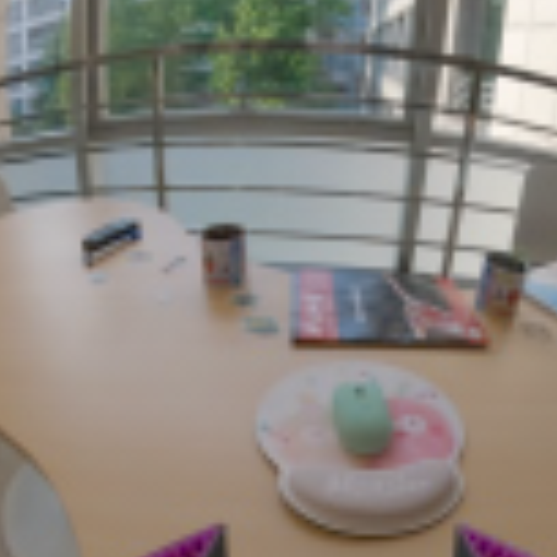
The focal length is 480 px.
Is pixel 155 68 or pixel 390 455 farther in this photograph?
pixel 155 68

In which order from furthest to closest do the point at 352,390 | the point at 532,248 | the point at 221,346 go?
the point at 532,248
the point at 221,346
the point at 352,390

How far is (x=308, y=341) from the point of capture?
634mm

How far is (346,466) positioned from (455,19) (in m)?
1.96

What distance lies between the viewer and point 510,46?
191.1cm

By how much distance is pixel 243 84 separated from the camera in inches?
75.99

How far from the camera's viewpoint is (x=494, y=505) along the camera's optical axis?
391 millimetres

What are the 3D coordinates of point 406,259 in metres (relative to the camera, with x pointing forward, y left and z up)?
(2.162, -0.587, 0.099)

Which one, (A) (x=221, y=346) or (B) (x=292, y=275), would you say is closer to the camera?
(A) (x=221, y=346)

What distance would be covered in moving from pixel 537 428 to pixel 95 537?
0.50 meters

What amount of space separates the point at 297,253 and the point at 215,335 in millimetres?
1608

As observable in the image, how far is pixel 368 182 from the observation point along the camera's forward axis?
6.757ft

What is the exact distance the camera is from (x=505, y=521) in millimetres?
374

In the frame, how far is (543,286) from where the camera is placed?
774 millimetres

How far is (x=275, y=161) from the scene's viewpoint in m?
2.06

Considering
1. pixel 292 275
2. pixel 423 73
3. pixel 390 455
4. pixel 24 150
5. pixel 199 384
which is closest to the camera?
pixel 390 455

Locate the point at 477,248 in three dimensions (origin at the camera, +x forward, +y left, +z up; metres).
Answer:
(2.067, -0.904, 0.161)

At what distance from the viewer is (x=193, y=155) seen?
2.08m

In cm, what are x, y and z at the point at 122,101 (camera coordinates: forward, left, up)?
(205.2, 73.9, 85.0)

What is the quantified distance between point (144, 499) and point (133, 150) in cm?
196.9

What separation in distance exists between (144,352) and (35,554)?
3.076 feet

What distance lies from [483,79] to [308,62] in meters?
0.71

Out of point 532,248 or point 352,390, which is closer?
point 352,390
